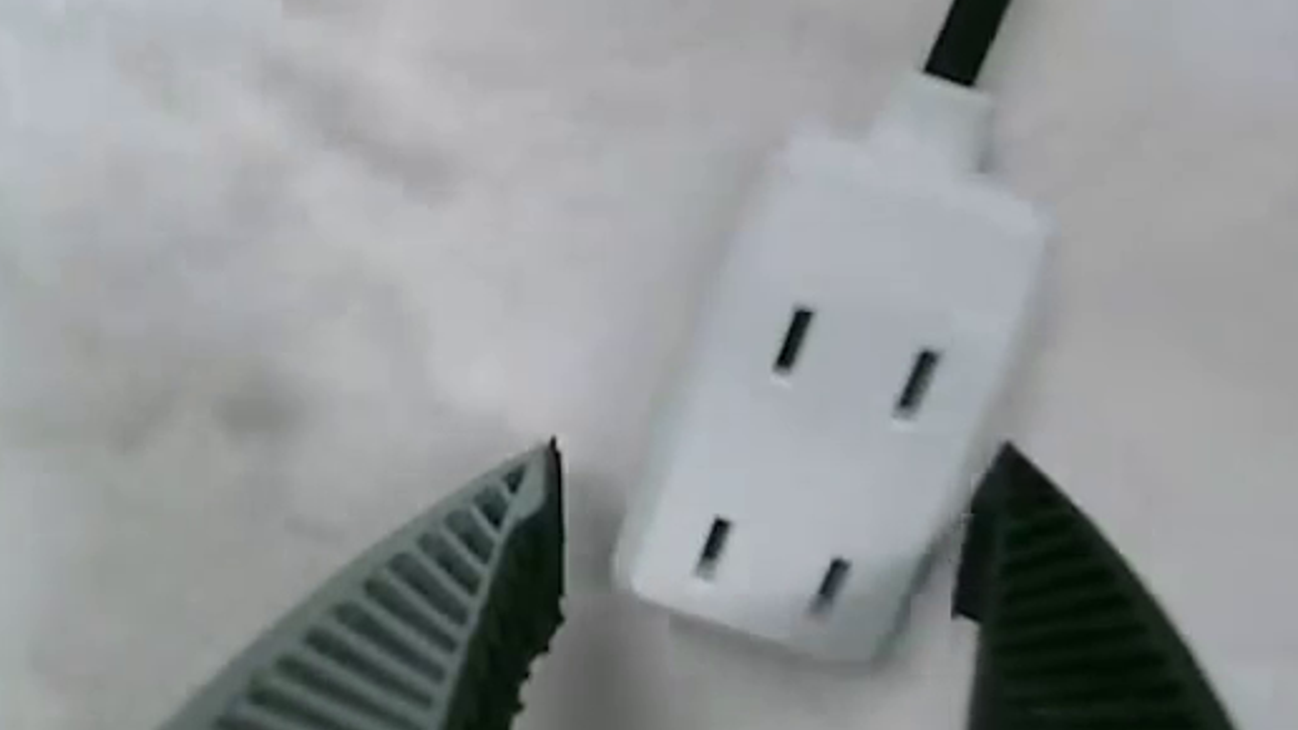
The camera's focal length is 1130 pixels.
From where this photo was taken, how far away is the white outlet socket? Looks like 4.9 inches.
Before the grasp: does the white outlet socket fit within a 2 inches grip aperture? Return a boolean. True
Please, the length of the white outlet socket? Somewhere around 2.6 inches.
